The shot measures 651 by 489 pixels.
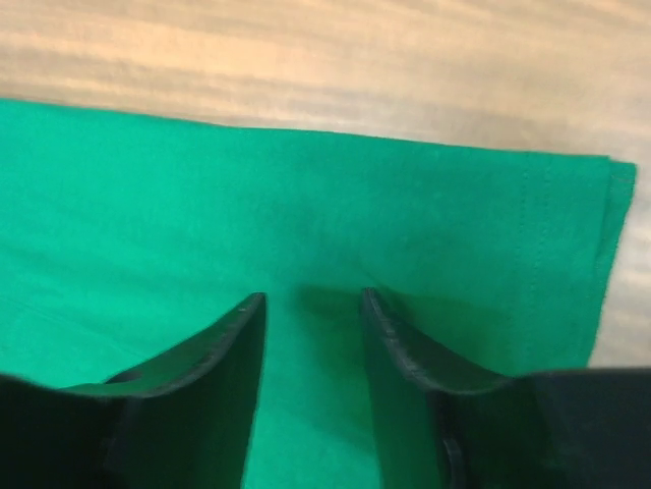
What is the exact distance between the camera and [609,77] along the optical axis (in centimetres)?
11.7

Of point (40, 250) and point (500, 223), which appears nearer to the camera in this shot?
point (500, 223)

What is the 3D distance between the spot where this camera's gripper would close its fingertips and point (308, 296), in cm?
1.6

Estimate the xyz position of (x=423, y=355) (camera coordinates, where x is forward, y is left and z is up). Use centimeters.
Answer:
(8.6, -2.1, -2.3)

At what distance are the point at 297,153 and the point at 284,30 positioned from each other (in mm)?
47

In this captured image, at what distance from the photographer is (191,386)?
0.244 feet

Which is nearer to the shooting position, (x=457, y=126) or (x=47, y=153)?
(x=457, y=126)

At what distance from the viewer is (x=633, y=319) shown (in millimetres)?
122

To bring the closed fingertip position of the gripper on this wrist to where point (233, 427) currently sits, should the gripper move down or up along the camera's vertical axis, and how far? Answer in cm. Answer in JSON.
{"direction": "down", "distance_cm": 2.7}

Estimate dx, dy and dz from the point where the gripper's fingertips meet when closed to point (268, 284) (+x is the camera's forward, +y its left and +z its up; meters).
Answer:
(0.023, 0.020, 0.003)

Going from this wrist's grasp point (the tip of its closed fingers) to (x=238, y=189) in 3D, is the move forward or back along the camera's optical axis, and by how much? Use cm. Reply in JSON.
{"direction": "forward", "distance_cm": 2.4}

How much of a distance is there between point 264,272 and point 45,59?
165mm

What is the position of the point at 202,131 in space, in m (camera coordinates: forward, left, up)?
(0.176, 0.055, 0.051)

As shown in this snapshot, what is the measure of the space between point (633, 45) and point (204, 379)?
0.145 meters

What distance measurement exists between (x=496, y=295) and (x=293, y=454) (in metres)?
0.111

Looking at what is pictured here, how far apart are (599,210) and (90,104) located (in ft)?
0.737

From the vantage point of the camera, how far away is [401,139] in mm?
143

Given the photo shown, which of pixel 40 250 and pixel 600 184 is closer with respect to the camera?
pixel 600 184

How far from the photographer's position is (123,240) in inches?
8.02

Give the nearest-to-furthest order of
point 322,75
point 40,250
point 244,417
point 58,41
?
point 244,417 → point 322,75 → point 58,41 → point 40,250

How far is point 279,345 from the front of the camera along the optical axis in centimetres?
17.3

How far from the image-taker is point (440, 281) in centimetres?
14.2

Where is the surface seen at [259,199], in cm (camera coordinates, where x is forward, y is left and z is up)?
(16.9, 2.8, 2.0)

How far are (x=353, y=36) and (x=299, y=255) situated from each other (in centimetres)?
8.5

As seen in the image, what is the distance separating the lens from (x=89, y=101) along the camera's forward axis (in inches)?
7.83

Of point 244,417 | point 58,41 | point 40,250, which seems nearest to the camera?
point 244,417

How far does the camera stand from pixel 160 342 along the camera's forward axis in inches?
7.93
